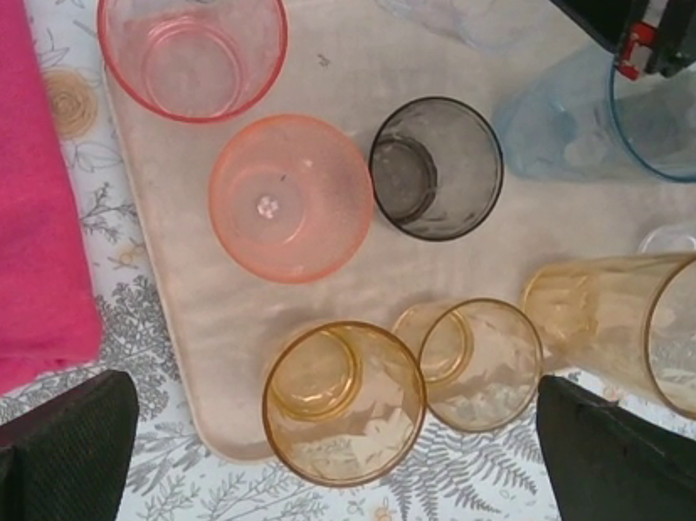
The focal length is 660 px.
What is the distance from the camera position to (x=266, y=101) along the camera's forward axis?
0.40 meters

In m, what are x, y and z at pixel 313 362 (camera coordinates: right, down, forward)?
(-0.022, 0.063, 0.407)

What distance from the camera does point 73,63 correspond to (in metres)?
0.37

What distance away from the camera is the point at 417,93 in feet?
1.38

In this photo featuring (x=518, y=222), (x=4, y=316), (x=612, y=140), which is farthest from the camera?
(x=518, y=222)

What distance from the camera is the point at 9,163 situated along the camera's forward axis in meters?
0.34

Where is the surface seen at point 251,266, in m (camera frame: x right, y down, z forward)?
(-0.044, 0.003, 0.301)

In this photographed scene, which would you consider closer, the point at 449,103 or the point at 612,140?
the point at 612,140

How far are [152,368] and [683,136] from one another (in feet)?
1.02

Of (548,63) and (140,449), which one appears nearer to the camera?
(140,449)

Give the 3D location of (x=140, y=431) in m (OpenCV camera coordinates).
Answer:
(-0.125, 0.103, 0.387)

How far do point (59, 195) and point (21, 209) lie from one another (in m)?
0.02

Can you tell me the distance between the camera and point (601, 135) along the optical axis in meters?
0.31

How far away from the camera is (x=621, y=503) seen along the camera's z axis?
0.10 metres

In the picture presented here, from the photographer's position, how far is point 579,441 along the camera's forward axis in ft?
0.40

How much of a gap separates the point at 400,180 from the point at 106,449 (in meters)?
0.31

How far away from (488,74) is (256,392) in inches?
9.81

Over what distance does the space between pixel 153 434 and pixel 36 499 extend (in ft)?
1.01

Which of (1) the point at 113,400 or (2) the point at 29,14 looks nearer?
(1) the point at 113,400

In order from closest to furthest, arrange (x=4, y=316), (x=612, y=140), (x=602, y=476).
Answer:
(x=602, y=476) < (x=612, y=140) < (x=4, y=316)

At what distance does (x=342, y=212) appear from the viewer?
347 millimetres

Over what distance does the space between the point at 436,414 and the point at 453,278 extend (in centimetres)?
10.5

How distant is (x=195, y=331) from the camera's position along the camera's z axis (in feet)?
1.28
